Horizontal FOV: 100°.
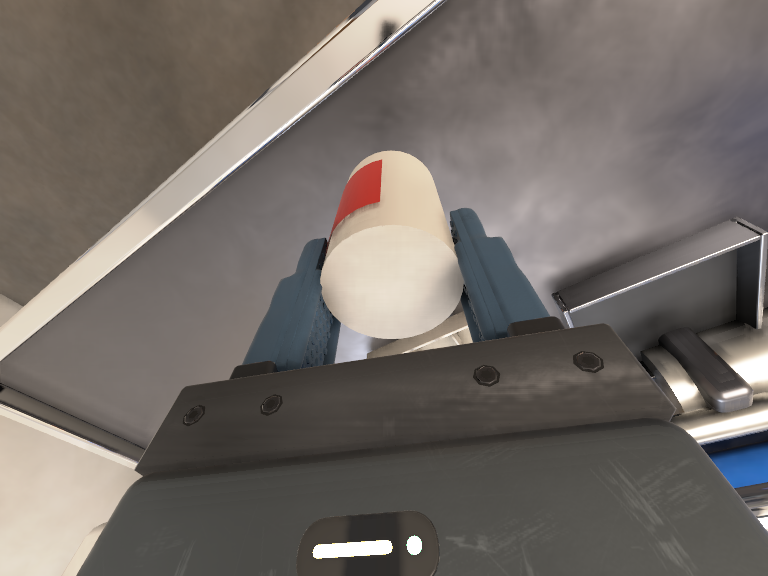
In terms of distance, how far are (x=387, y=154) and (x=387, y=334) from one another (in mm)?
97

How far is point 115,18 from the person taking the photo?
0.884 metres

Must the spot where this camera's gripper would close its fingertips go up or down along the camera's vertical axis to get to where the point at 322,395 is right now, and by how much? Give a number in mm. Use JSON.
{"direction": "down", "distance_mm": 40}

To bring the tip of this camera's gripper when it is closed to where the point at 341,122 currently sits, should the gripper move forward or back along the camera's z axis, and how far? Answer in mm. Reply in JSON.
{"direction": "forward", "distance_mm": 115}

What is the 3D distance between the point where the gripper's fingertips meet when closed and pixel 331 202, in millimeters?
178

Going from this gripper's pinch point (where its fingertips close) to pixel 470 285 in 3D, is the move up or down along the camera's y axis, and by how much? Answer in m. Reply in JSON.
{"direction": "down", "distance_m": 0.017}

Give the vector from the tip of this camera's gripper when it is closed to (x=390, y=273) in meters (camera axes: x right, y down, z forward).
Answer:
(-0.002, 0.013, -0.035)

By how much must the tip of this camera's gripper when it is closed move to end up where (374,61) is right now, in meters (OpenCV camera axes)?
(-0.011, -0.152, 0.089)

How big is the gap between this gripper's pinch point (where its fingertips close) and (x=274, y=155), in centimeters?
19.3

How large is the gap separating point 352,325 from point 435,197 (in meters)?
0.069

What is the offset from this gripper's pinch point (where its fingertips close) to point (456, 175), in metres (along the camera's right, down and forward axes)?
(0.062, -0.085, 0.140)

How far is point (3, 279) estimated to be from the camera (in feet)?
4.708

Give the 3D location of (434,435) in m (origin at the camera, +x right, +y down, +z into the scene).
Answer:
(0.008, 0.024, 0.053)

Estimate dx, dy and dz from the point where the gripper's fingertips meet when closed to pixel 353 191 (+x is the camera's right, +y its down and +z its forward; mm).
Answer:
(-18, -25, -10)

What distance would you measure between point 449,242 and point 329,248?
44mm

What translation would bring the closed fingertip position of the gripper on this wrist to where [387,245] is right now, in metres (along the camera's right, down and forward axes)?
(-0.003, 0.003, -0.042)

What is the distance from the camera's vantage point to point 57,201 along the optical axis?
1209mm

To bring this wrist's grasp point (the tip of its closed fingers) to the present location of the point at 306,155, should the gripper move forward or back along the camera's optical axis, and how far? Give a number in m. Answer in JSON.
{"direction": "forward", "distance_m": 0.131}

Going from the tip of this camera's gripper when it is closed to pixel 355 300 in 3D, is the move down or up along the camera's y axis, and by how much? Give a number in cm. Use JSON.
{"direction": "down", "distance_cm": 2.3}

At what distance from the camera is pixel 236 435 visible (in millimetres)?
62
